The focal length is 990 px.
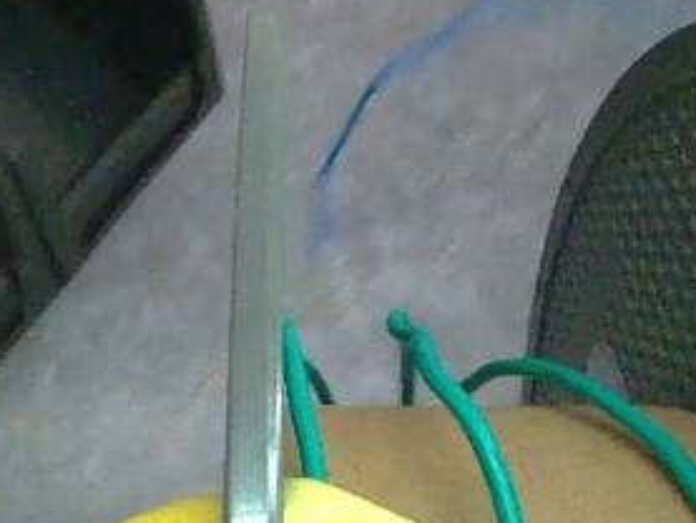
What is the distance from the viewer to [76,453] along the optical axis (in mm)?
372

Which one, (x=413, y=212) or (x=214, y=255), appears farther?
(x=413, y=212)

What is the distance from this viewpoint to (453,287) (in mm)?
495

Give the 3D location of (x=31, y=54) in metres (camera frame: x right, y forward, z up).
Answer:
(-0.139, 0.418, 0.091)

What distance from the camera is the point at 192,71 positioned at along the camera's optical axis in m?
0.407

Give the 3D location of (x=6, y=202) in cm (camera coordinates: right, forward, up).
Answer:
(-11.2, 31.6, 1.9)

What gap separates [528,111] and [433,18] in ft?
0.250

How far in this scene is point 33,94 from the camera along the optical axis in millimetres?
412

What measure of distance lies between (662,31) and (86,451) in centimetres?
48.2

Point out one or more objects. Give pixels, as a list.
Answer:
- green cable (471, 433)

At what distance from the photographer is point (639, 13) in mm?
663

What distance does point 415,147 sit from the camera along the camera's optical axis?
51.7 cm

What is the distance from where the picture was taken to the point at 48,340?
15.00 inches

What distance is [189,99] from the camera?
1.357ft

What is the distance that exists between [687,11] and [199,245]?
433 millimetres

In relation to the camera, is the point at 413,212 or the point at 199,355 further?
the point at 413,212

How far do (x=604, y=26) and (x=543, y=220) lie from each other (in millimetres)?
170

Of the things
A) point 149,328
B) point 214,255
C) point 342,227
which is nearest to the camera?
point 149,328
